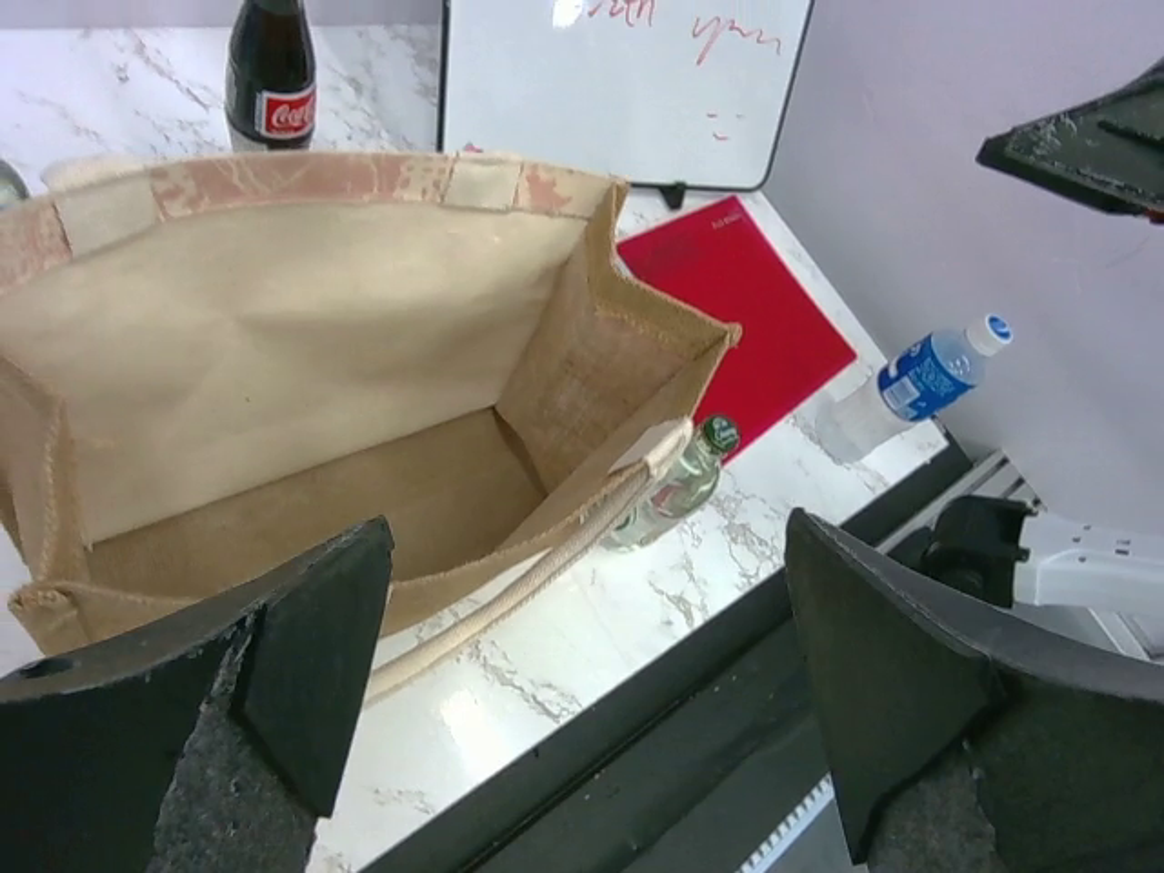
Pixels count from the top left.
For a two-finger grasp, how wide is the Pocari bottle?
6.2 cm
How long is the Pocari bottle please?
20.8 cm
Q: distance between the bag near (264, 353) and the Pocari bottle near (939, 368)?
53.2 cm
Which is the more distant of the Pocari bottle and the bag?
The Pocari bottle
